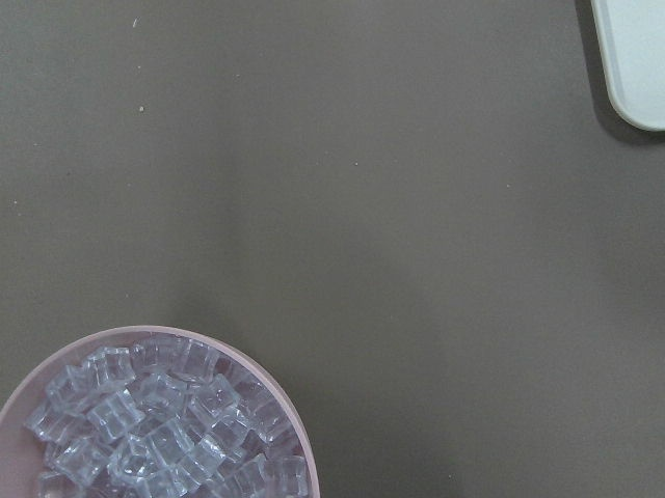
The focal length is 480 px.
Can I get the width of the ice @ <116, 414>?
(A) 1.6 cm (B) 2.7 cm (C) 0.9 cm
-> (B)
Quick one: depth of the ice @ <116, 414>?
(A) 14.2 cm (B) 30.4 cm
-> (B)
